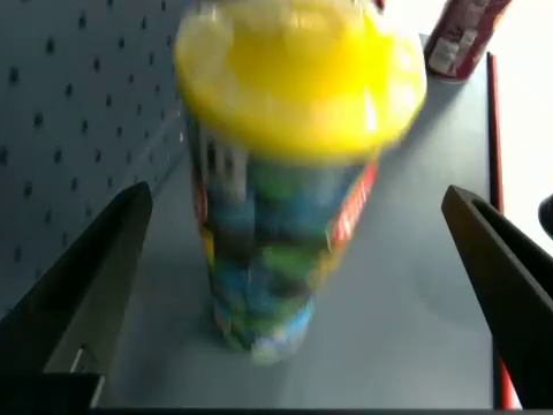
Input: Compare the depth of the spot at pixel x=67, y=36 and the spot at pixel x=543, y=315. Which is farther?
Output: spot at pixel x=67, y=36
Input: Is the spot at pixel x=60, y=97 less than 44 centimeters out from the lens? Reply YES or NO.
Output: YES
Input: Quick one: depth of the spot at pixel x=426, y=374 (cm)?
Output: 25.1
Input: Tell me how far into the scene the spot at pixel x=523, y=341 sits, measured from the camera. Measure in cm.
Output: 8.8
